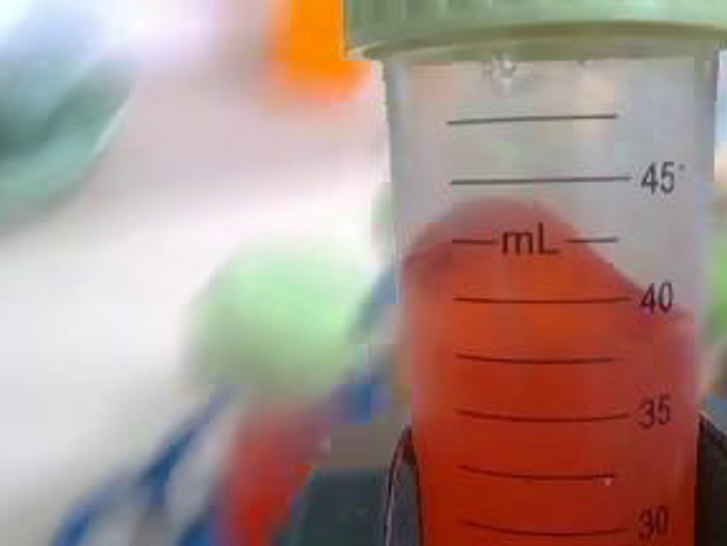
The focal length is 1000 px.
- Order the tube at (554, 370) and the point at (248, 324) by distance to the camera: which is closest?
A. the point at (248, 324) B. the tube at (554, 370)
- B
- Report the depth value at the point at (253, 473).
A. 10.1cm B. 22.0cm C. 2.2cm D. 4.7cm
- B
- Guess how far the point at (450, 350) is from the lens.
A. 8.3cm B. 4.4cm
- A
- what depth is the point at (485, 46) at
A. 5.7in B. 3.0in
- B
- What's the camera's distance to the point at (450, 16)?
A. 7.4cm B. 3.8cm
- A
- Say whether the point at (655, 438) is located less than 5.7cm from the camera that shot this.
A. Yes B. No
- B
